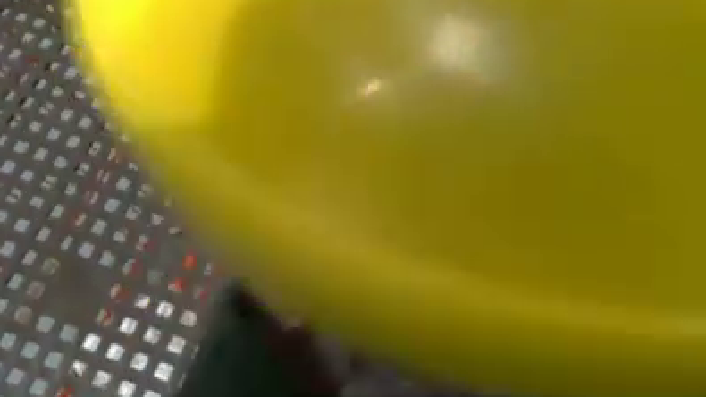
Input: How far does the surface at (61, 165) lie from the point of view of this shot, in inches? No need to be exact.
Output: 11 in.
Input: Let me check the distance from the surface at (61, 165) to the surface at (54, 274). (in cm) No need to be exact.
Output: 5 cm.
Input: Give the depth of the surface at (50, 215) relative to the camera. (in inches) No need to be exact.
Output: 11 in.
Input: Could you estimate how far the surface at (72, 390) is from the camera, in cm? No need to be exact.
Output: 25 cm.
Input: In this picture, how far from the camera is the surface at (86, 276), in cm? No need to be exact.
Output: 26 cm.
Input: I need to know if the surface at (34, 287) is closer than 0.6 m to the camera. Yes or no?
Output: Yes.
